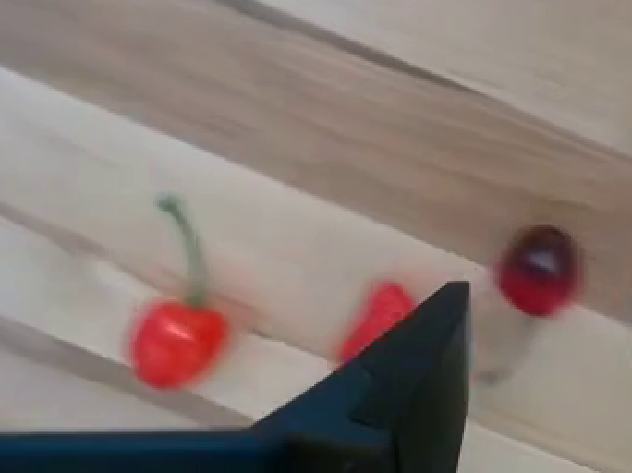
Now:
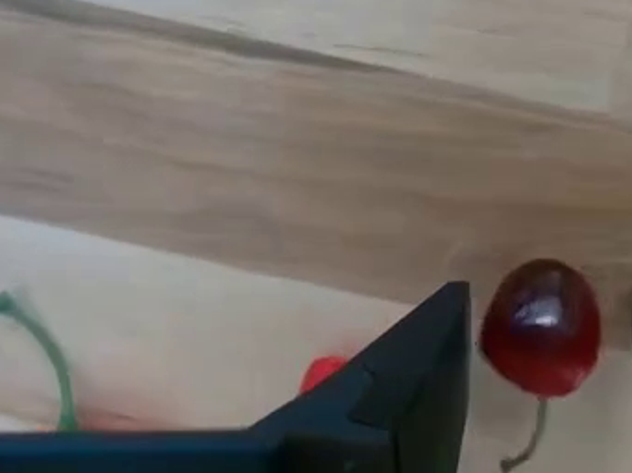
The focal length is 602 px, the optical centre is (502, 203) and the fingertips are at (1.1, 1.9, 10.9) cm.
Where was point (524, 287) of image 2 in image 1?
[531, 242]
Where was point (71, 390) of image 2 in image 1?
[199, 275]
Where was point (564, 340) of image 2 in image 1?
[553, 280]
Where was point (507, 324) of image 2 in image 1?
[515, 264]
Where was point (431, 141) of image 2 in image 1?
[490, 142]
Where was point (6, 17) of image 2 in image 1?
[224, 12]
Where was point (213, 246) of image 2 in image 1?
[327, 189]
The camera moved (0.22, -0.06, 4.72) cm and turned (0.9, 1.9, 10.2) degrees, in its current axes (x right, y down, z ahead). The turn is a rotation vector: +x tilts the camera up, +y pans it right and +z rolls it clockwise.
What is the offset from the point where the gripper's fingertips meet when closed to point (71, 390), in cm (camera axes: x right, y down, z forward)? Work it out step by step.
Same point in image 1: (199, 275)
Lens distortion: small
Corrected for the turn = (199, 275) rotated by (-0.9, -1.9, -10.2) degrees = (192, 341)
Disparity in x = 192 - 71 = 121 px
Pixels from centre = 192 - 502 = -310 px
Depth = (focal length · move right - pixels from centre · move ahead) / disparity = (602 · 0.22 - (-310) · 4.72) / 121 = (132.44 - (-1463.2)) / 121 = 1595.64 / 121 = 13.2 cm
Right of the camera = (x - centre x) · depth / focal length = (71 - 502) · 13.2 / 602 = -9.5 cm
Down from the camera = (y - centre y) · depth / focal length = (390 - 203) · 13.2 / 602 = 4.1 cm
From the fingertips = (right, down, depth) - fingertips = (-9.5, 4.1, 13.2) - (1.1, 1.9, 10.9) = (-10.6, 2.2, 2.3) cm
Would the fingertips close on that exact spot? no
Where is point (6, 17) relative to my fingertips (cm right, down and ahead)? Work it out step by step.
Same point in image 1: (224, 12)
Lens distortion: small
Corrected for the turn = (224, 12) rotated by (-0.9, -1.9, -10.2) degrees = (172, 74)
Disparity in x = 172 - 6 = 166 px
Pixels from centre = 172 - 502 = -330 px
Depth = (focal length · move right - pixels from centre · move ahead) / disparity = (602 · 0.22 - (-330) · 4.72) / 166 = (132.44 - (-1557.6)) / 166 = 1690.04 / 166 = 10.2 cm
Right of the camera ≈ -8.6 cm
Down from the camera ≈ -3.2 cm
From the fingertips = (right, down, depth) - fingertips = (-8.6, -3.2, 10.2) - (1.1, 1.9, 10.9) = (-9.7, -5.1, -0.7) cm
Would the fingertips close on that exact spot? no
